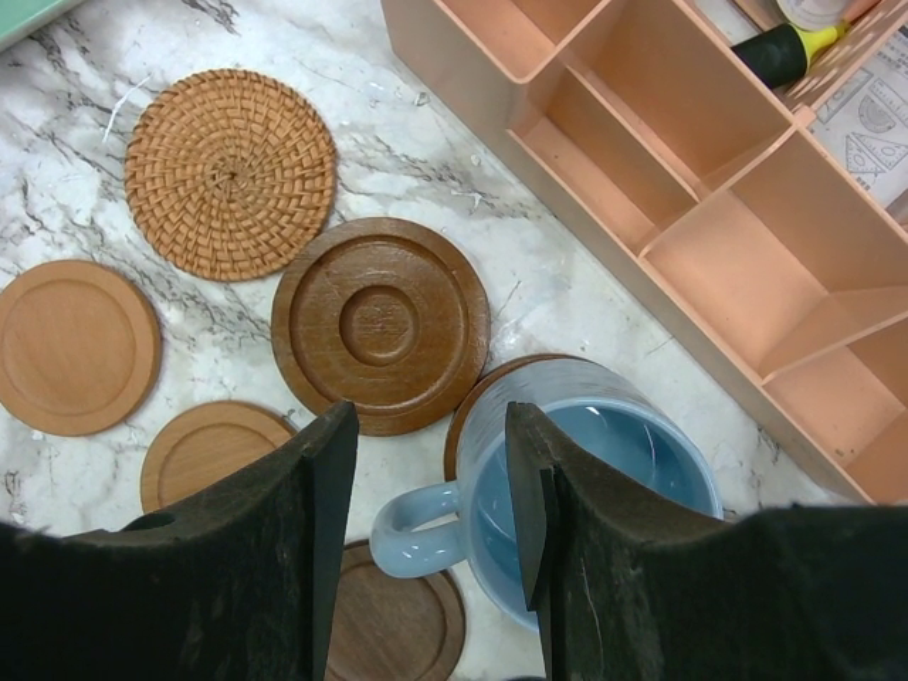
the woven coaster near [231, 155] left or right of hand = left
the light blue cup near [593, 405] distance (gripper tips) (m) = 0.070
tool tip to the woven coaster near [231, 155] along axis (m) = 0.173
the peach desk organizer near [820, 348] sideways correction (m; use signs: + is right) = +0.160
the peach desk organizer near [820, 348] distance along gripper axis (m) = 0.062
